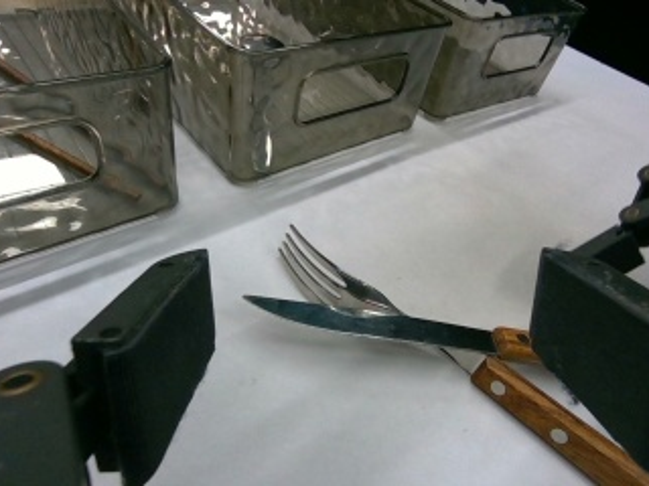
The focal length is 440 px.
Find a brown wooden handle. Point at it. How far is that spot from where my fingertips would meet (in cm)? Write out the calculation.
Where the fingertips would meet: pixel (378, 268), depth: about 11.2 cm
Brown wooden handle: pixel (597, 456), depth: about 15.7 cm
Forward = object depth - fingertip depth = 15.7 - 11.2 = 4.5 cm
Right of the fingertips: about 8.3 cm
Down from the fingertips: about 7.1 cm
Straight-line distance = sqrt(forward^2 + right^2 + down^2) = sqrt(4.5^2 + 8.3^2 + 7.1^2) = 11.8 cm
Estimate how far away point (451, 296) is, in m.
0.215
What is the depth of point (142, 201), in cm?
20.5
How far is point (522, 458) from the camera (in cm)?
16.5
